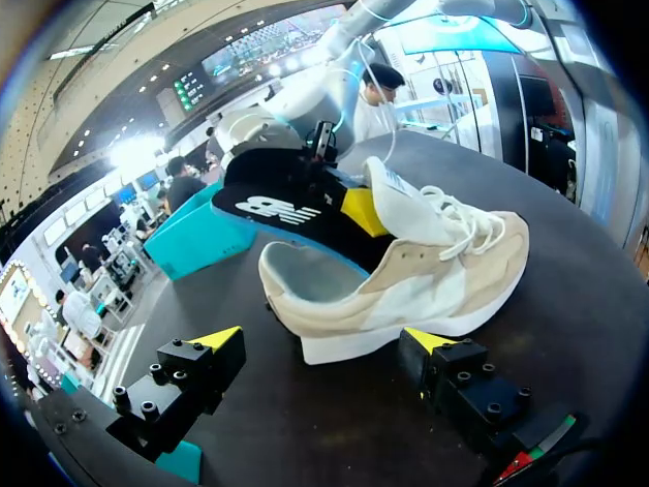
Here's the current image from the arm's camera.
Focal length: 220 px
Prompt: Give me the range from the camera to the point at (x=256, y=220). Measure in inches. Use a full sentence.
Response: The camera is separated from the point at (x=256, y=220) by 5.3 in.

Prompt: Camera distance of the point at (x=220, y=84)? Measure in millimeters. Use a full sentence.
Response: The point at (x=220, y=84) has a depth from the camera of 4423 mm.

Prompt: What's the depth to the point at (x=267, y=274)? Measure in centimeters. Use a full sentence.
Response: The point at (x=267, y=274) sits 17.2 cm from the camera.

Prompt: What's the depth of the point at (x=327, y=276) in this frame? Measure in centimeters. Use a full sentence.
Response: The camera is separated from the point at (x=327, y=276) by 20.4 cm.

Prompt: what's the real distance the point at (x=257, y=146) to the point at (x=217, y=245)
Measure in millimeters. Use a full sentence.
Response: The segment joining the point at (x=257, y=146) and the point at (x=217, y=245) has a length of 346 mm.

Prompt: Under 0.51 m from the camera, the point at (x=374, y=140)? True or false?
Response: False

